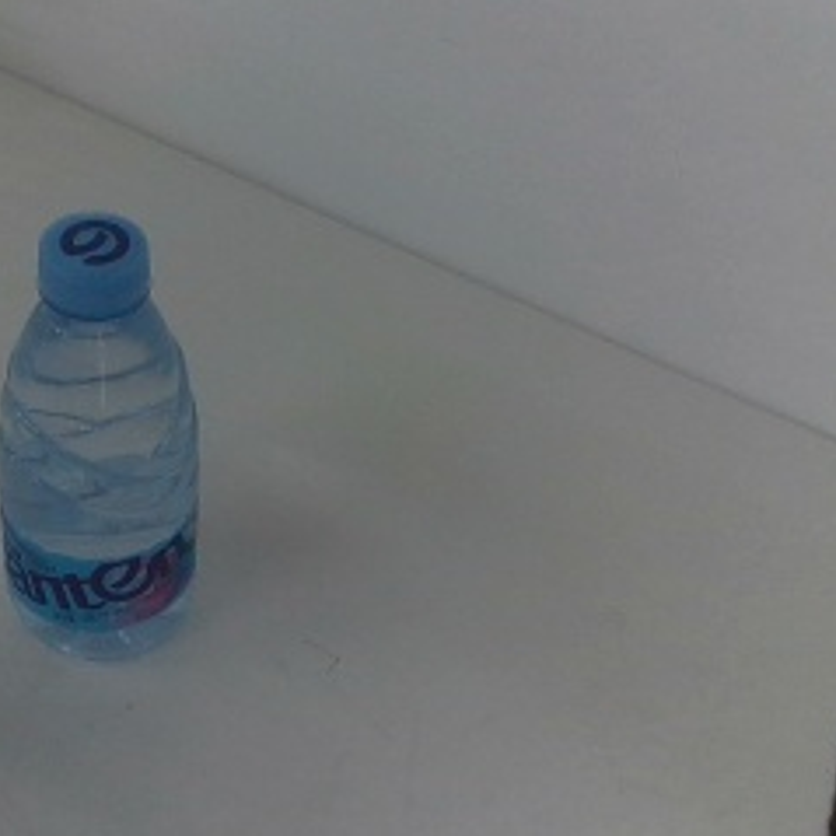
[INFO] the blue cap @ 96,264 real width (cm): 3
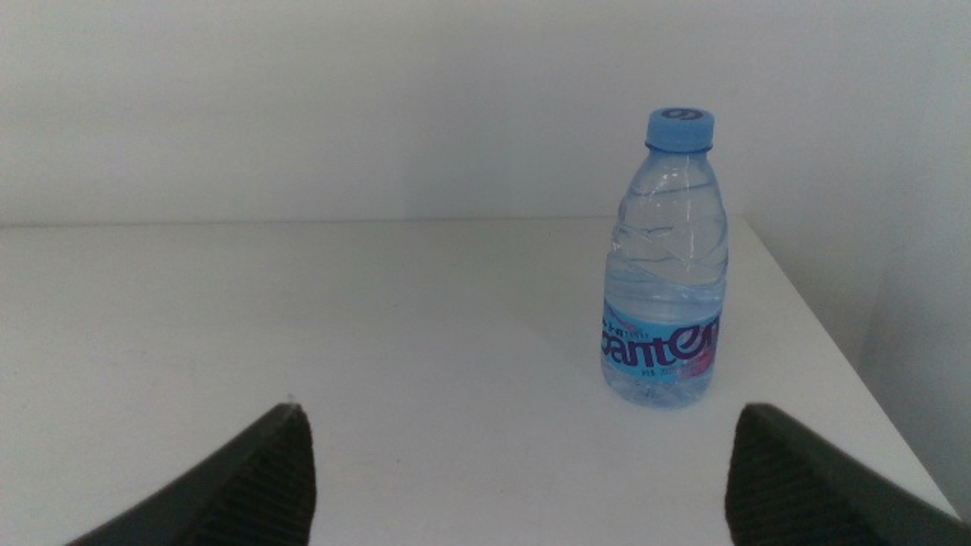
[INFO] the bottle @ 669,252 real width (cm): 6
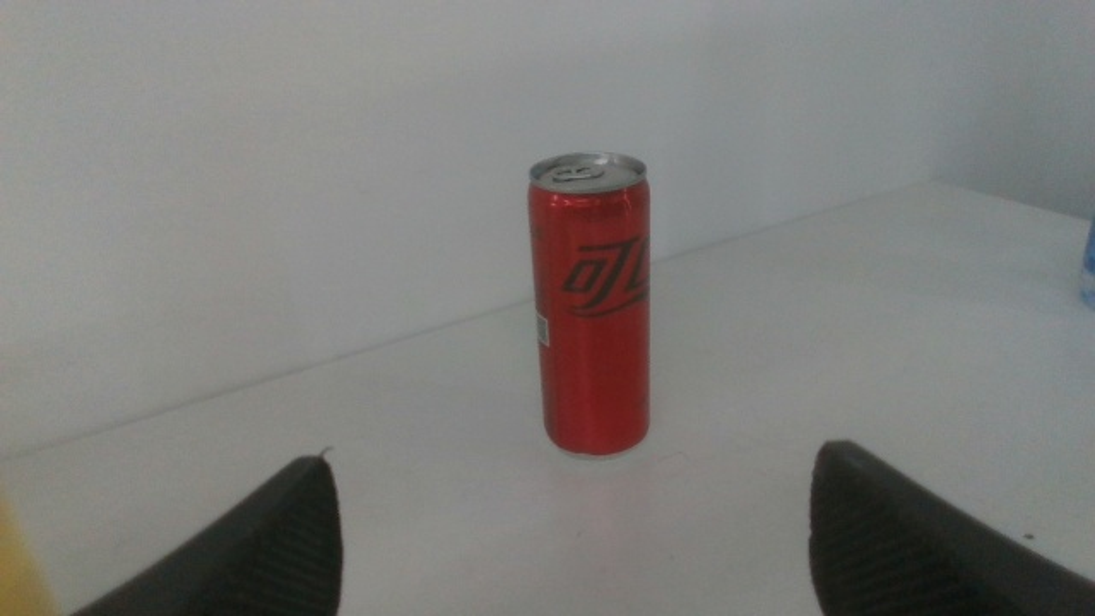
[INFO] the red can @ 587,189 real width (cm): 5
